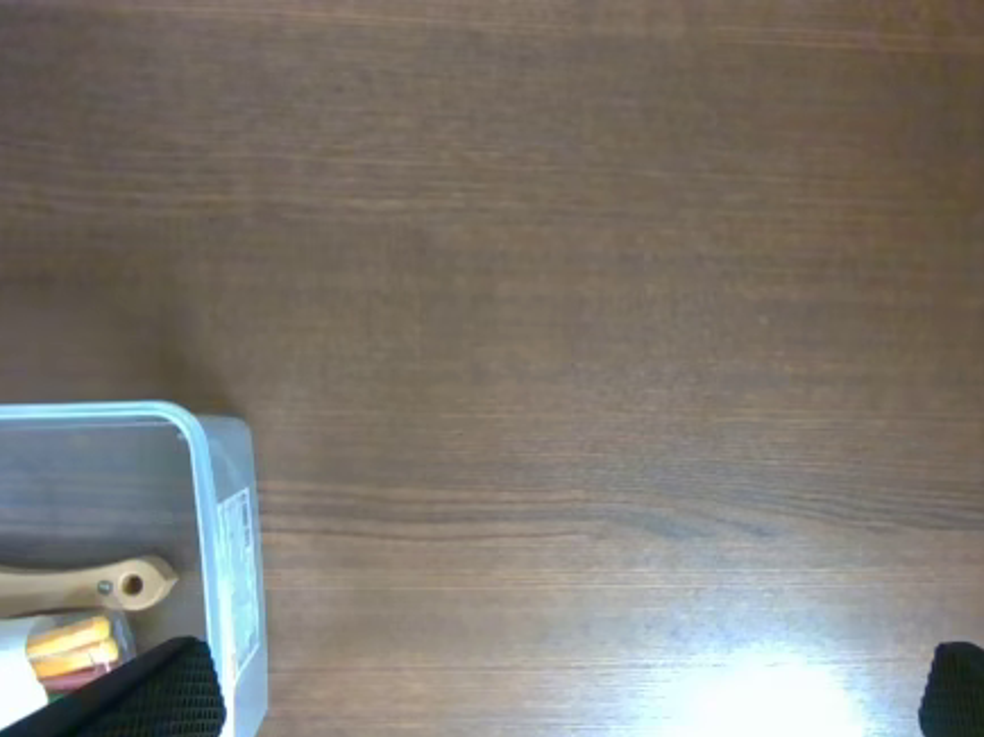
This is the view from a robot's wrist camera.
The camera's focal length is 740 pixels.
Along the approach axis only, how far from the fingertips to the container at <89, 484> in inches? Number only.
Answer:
10
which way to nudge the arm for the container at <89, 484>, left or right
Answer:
left
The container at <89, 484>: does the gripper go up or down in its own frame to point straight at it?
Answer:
down
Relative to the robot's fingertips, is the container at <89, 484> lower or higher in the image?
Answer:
higher
